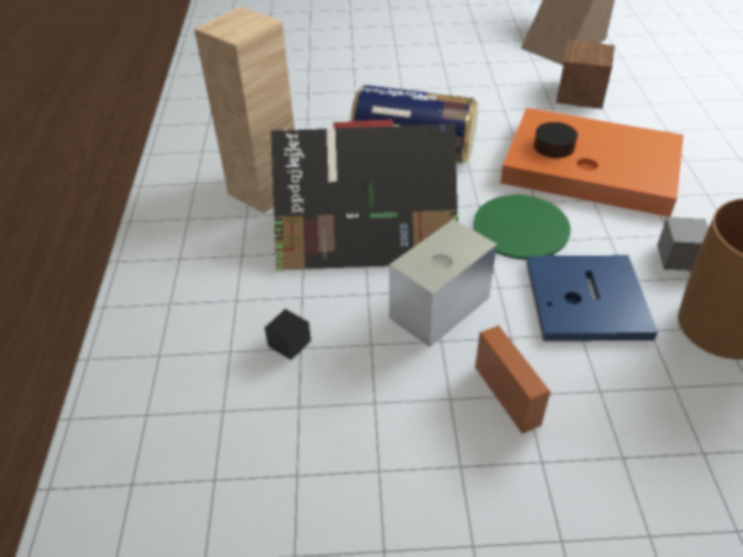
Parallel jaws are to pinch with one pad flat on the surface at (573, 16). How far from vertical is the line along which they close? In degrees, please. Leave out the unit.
58
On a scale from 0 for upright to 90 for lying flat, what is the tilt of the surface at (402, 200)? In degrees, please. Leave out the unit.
44
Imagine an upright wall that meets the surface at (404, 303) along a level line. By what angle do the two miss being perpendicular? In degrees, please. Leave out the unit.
90
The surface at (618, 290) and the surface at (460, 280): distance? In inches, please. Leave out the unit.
6
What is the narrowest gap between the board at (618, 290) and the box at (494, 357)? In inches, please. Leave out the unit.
2
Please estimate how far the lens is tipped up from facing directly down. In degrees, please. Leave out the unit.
45
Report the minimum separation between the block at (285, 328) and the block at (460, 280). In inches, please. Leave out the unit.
3
